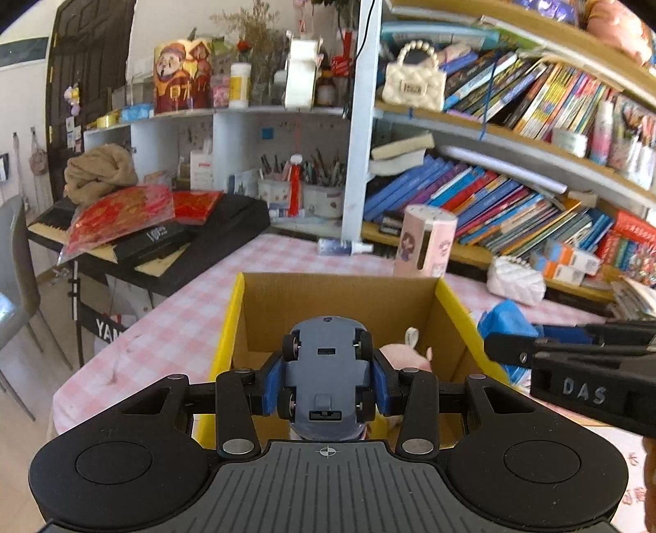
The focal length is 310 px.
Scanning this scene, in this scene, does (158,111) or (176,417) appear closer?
(176,417)

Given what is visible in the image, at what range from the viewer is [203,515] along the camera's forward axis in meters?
0.038

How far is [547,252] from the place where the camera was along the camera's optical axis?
57.1cm

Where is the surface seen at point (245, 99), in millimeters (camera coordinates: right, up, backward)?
(-219, 474, -667)

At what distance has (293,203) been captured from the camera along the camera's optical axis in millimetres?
665

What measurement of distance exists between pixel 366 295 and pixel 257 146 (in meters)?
0.763

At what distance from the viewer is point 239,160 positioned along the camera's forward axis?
83.6cm

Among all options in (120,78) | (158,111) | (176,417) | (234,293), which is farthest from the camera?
(120,78)

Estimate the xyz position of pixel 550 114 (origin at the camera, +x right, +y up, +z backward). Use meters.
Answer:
(0.479, 0.367, -0.461)

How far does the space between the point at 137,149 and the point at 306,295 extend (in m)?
0.940

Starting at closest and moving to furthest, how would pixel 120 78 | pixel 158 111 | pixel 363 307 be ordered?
pixel 363 307 → pixel 158 111 → pixel 120 78

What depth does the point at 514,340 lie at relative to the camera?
0.146 metres

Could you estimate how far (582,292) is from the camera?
54.3 cm

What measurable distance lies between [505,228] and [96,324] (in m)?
1.385

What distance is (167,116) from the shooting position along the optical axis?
71.0 centimetres

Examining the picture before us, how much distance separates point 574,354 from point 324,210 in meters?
0.768

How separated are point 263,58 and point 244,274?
0.679m

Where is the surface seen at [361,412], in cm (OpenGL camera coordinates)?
(1.2, -4.7, -10.4)

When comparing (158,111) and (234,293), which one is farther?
(158,111)

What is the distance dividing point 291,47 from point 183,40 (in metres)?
0.428

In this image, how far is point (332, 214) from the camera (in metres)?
0.819

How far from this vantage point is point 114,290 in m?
1.159

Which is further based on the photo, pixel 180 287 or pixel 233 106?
pixel 233 106
